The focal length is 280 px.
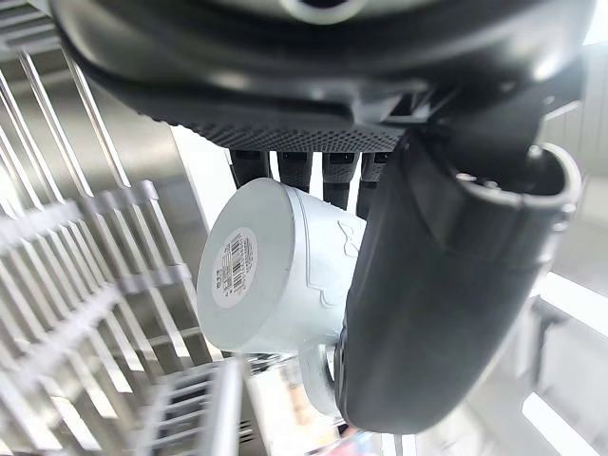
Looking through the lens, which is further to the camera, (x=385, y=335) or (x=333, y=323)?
(x=333, y=323)

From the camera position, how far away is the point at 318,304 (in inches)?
3.68

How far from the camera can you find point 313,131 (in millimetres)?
66

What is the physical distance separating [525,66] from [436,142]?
1.6 cm

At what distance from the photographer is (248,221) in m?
0.11

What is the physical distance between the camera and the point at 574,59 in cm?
4.5

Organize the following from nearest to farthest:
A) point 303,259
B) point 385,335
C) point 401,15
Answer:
1. point 401,15
2. point 385,335
3. point 303,259

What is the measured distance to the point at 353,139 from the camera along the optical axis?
70 millimetres

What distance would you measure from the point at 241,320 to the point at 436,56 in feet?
0.30

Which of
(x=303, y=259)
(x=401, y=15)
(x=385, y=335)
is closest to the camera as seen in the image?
(x=401, y=15)

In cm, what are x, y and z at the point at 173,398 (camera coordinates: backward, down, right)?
(-28.6, 16.0, -14.6)

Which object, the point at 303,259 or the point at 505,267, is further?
the point at 303,259

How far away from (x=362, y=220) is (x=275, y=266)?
0.04 metres

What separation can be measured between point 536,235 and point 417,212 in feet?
0.06

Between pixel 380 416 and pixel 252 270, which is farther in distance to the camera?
pixel 252 270

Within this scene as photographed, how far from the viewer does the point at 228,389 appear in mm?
295

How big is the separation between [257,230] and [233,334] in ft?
0.13

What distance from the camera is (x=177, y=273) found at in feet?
0.98

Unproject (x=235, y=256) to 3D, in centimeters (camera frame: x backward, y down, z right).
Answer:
(-11.3, 0.6, -3.3)

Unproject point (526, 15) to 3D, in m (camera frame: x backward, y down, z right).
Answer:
(-0.038, -0.030, 0.028)

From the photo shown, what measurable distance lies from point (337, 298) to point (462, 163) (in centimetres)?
6.1

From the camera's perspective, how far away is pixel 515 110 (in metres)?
0.05

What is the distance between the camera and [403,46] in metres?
0.04
